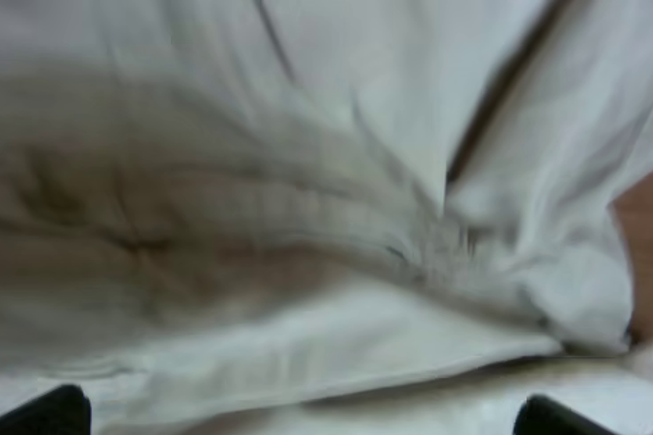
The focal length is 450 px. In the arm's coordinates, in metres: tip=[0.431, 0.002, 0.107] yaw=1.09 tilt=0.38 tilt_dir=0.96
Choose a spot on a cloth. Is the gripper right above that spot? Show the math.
Cloth: pixel (203, 255)
Spot straight below the gripper: (201, 207)
Offset right in the image ≈ -0.001 m
Offset up in the image ≈ -0.023 m
Image right, in the arm's axes = (cos(yaw), sin(yaw)) = (cos(1.09), sin(1.09)) = (0.462, 0.887)
Image up, in the arm's axes = (-sin(yaw), cos(yaw)) = (-0.887, 0.462)
Move = offset right × image right + offset up × image up = -0.001 × (0.462, 0.887) + (-0.023) × (-0.887, 0.462) = (0.020, -0.012) m
Goal = tip + move = (0.431, 0.002) + (0.020, -0.012) = (0.451, -0.010) m
Length of the move = √(0.020² + (-0.012)²) = 0.023 m
Lined up (within 0.02 m)? 0.023 ≥ 0.02, so no
